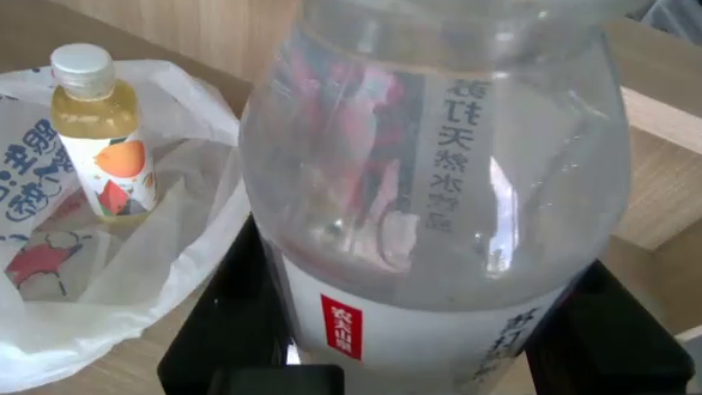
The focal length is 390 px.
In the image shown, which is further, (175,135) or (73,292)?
(175,135)

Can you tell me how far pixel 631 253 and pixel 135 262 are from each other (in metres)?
0.587

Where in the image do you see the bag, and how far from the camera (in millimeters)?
(62,281), 368 millimeters

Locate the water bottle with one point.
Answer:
(437, 188)

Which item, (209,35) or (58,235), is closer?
(58,235)

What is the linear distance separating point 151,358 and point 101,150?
0.186 meters

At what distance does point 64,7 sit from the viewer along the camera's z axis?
0.600 meters

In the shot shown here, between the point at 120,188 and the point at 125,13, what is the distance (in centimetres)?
32.5

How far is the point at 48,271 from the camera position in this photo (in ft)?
1.211

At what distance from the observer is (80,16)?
59.0cm

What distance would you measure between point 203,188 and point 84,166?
0.414 feet

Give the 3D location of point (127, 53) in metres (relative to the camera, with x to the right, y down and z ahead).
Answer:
(-0.332, -0.215, 0.583)

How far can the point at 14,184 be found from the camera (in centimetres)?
37.7

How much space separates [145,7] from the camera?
0.537 metres

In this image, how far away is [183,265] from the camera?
0.339 metres

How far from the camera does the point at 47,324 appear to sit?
0.920ft

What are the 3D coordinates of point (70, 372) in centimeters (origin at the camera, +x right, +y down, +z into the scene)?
(-22.5, 14.1, 31.4)

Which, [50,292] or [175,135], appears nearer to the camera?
[50,292]

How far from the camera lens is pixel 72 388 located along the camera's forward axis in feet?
1.024
